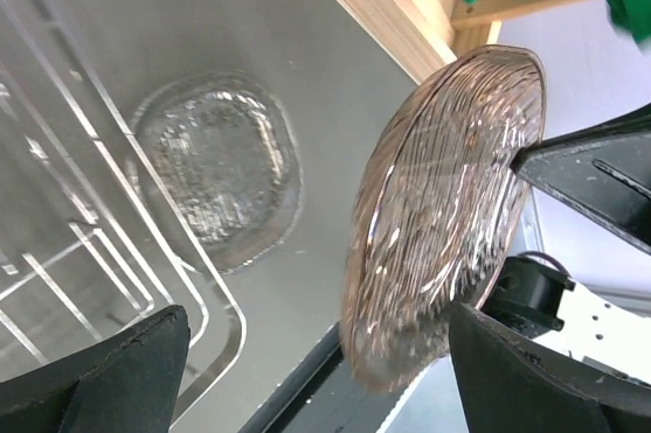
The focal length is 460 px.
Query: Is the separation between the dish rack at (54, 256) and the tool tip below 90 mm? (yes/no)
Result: no
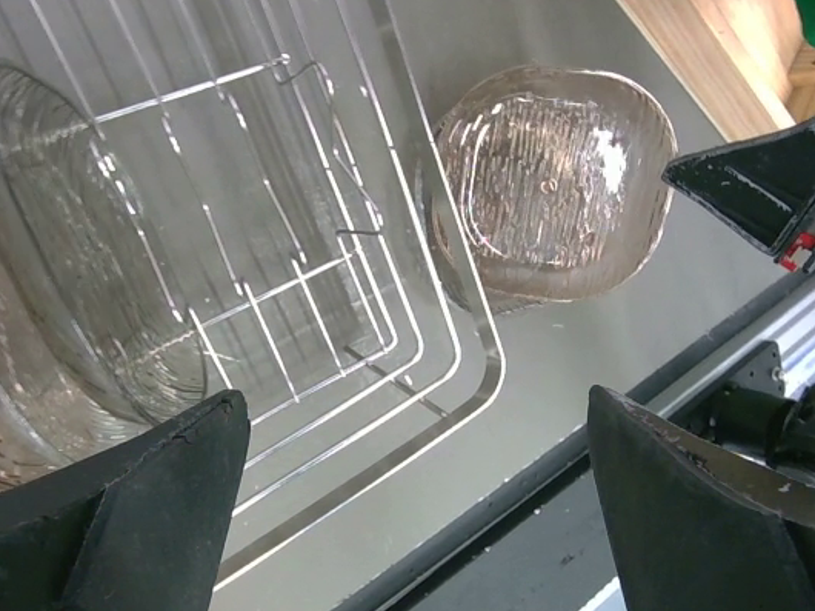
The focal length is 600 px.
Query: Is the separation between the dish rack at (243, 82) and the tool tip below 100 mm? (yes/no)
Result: no
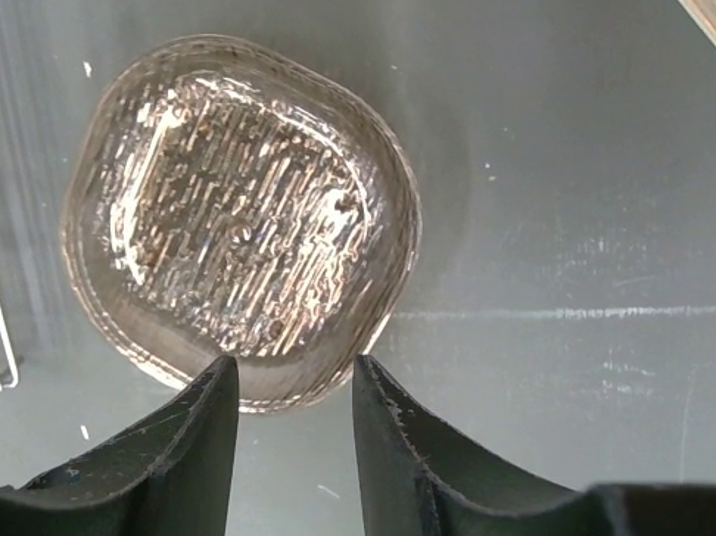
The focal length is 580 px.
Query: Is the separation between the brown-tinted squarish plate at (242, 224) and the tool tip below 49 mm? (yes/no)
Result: no
